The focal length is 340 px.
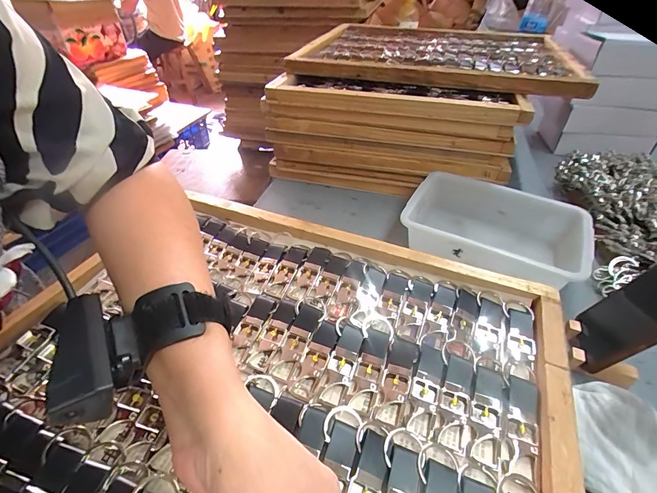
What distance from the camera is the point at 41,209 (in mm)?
228

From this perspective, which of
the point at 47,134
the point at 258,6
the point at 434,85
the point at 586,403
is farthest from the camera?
the point at 258,6

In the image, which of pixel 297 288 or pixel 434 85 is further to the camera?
pixel 434 85

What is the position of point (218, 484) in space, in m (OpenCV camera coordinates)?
(-0.050, 0.107, 0.154)

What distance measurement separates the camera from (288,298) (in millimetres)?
366

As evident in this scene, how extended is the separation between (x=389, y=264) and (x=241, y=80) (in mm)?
1150

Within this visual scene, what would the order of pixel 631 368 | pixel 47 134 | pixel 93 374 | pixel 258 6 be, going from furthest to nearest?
pixel 258 6 → pixel 631 368 → pixel 47 134 → pixel 93 374

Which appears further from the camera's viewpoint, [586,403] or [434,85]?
[434,85]

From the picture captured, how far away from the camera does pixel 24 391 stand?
28.3cm

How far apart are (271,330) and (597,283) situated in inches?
17.02

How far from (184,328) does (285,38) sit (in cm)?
130.1

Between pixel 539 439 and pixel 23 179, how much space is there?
40.1 cm

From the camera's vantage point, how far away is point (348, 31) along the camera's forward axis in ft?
2.72

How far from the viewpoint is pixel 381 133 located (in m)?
0.57

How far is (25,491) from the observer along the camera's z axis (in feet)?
0.74

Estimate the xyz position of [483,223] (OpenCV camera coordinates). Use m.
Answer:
(0.258, -0.039, 0.568)

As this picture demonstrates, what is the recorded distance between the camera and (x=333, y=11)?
107.9cm

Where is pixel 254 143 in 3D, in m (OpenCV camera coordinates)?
(-0.312, -0.435, 1.443)

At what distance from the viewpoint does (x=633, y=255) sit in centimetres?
44.6

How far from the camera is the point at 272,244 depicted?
1.407 feet

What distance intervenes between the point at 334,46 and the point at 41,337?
0.73 metres

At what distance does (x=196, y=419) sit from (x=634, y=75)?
0.85 m

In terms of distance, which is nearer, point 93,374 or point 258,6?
point 93,374
